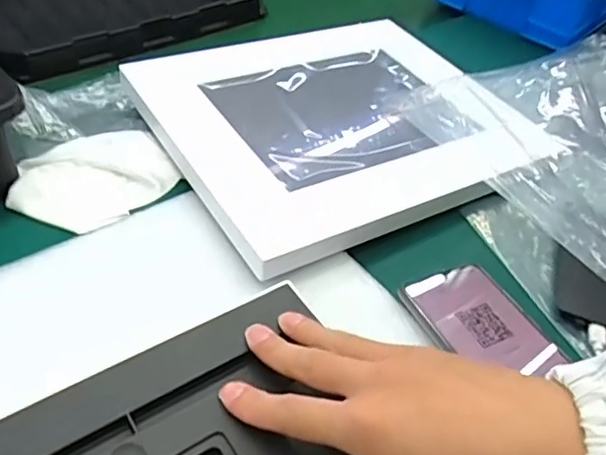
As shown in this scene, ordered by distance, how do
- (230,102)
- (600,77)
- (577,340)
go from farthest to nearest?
(600,77), (230,102), (577,340)

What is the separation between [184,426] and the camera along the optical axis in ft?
0.877

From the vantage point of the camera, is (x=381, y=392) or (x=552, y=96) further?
(x=552, y=96)

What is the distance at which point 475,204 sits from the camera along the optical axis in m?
0.445

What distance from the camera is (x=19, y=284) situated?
13.68 inches

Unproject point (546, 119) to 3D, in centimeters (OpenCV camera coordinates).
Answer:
(23.7, -10.5, 55.1)

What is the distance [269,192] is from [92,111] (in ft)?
0.644

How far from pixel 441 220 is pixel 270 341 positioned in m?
0.204

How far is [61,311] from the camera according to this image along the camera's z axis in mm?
338

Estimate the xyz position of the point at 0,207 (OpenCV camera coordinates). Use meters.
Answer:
(-0.211, -0.014, 0.397)

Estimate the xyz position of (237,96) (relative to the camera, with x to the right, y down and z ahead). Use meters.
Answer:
(-0.054, -0.109, 0.473)

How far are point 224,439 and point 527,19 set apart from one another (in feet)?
1.926

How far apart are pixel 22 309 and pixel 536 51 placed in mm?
602

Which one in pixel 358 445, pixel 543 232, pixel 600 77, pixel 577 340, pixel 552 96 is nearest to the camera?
pixel 358 445

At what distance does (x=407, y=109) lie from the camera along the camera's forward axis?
1.611 ft

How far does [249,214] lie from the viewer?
383 mm

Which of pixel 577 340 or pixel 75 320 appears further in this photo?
pixel 577 340

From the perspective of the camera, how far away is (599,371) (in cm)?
21.0

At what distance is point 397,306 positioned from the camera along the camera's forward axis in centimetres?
35.9

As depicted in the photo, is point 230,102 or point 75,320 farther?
point 230,102

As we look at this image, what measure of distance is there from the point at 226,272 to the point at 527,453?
0.701ft

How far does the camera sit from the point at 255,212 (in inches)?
15.19
